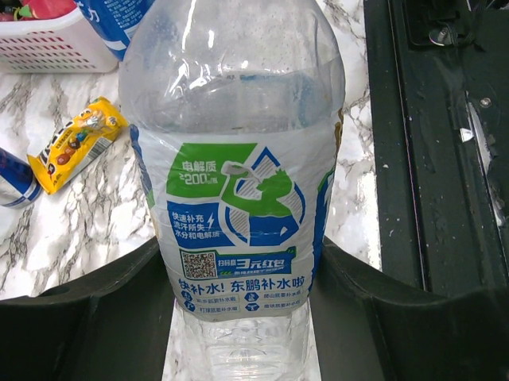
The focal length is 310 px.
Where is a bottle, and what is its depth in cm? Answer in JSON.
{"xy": [232, 83], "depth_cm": 7.1}
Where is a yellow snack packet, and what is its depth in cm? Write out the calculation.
Position in the image: (75, 146)
Edges: (36, 178), (116, 109)
Apparent span = √((116 − 36)² + (178 − 109)²) = 106 px
Actual span ≈ 11.8 cm
Distance = focal length × actual span / apparent span = 310 × 11.8 / 106 = 34.5 cm
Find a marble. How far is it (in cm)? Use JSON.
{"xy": [75, 230], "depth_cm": 33.2}
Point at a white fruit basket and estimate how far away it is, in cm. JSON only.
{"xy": [62, 44], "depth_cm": 34.8}
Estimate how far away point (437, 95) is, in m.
0.337
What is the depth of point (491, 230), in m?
0.272
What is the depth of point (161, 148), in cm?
7.4
